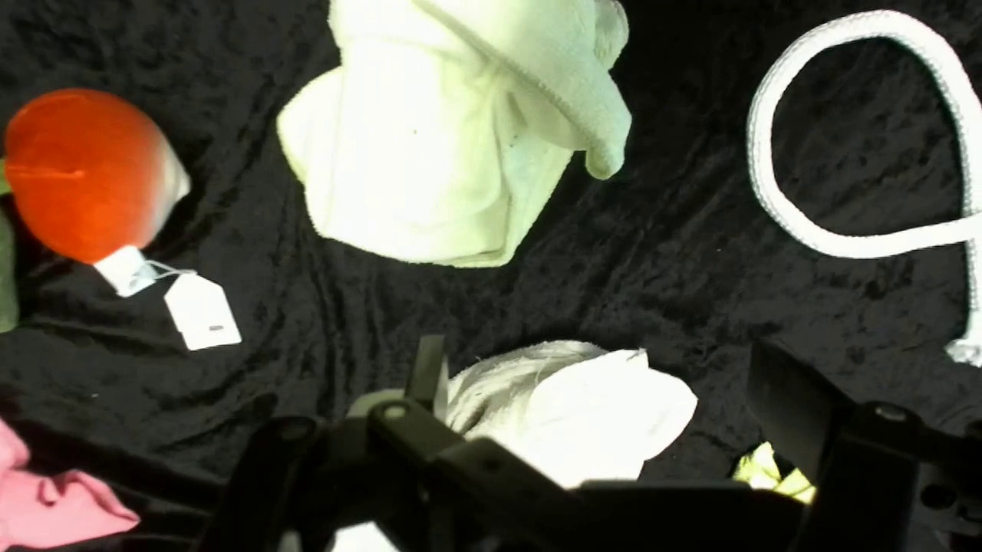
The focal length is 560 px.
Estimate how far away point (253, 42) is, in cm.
30.4
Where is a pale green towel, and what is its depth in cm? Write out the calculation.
Pixel: (430, 146)
Opposite edges: (278, 134), (628, 134)
Size in the image = 628 − 278 = 350 px
Physical size ≈ 18.7 cm
Distance = focal length × physical size ÷ size in the image = 560 × 18.7 ÷ 350 = 29.9 cm
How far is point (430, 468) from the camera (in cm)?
9.3
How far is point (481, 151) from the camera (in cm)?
30.6
